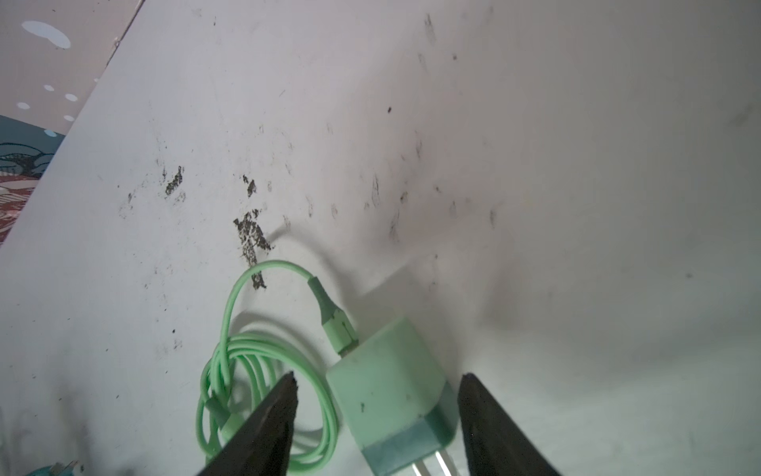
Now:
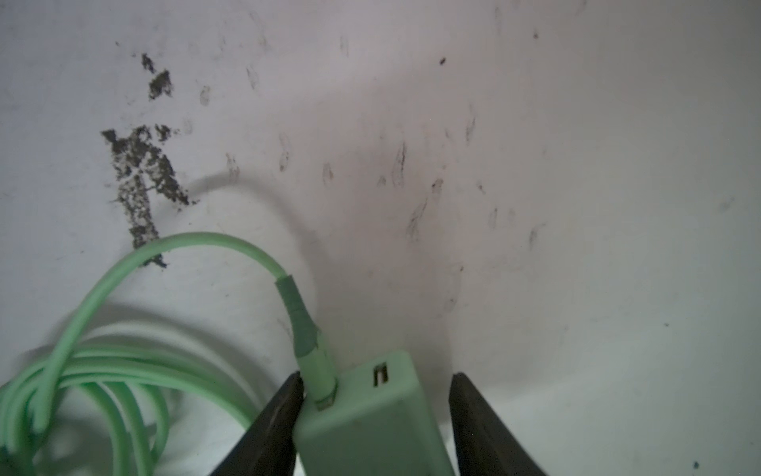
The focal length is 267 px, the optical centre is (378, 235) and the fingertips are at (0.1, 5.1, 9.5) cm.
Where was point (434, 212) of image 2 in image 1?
[406, 217]
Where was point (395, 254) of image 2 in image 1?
[385, 255]
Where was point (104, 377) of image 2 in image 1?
[245, 351]
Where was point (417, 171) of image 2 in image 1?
[388, 191]
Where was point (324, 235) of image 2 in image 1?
[339, 251]
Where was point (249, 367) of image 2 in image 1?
[312, 346]
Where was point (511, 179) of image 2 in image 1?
[461, 174]
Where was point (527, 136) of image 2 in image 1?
[466, 136]
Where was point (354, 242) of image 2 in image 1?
[357, 252]
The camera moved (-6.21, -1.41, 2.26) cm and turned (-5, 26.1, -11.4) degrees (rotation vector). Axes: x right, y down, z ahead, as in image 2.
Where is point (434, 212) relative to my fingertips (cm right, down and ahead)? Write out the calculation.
In image 1: (406, 217)
Lens distortion: small
Without the rotation = (406, 217) rotated by (5, -26.1, 11.4) degrees = (287, 185)
Disparity in x = 287 - 434 = -147 px
Pixels from centre = 287 - 378 = -91 px
Depth = (focal length · move right - pixels from centre · move ahead) / disparity = (267 · (-6.21) - (-91) · 2.26) / (-147) = (-1658.07 - (-205.66)) / (-147) = -1452.41 / (-147) = 9.9 cm
Right of the camera = (x - centre x) · depth / focal length = (434 - 378) · 9.9 / 267 = 2.1 cm
Down from the camera = (y - centre y) · depth / focal length = (212 - 235) · 9.9 / 267 = -0.9 cm
Offset = (right, down, depth) - fingertips = (2.1, -0.9, 9.9) - (0.1, 5.1, 9.5) = (2.0, -6.0, 0.4) cm
Between the fingers? no
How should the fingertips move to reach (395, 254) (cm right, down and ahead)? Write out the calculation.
In image 1: (385, 255)
Lens distortion: small
Without the rotation = (385, 255) rotated by (5, -26.1, 11.4) degrees = (254, 220)
Disparity in x = 254 - 395 = -141 px
Pixels from centre = 254 - 378 = -124 px
Depth = (focal length · move right - pixels from centre · move ahead) / disparity = (267 · (-6.21) - (-124) · 2.26) / (-141) = (-1658.07 - (-280.24)) / (-141) = -1377.83 / (-141) = 9.8 cm
Right of the camera = (x - centre x) · depth / focal length = (395 - 378) · 9.8 / 267 = 0.6 cm
Down from the camera = (y - centre y) · depth / focal length = (254 - 235) · 9.8 / 267 = 0.7 cm
Offset = (right, down, depth) - fingertips = (0.6, 0.7, 9.8) - (0.1, 5.1, 9.5) = (0.5, -4.4, 0.3) cm
Between the fingers? no
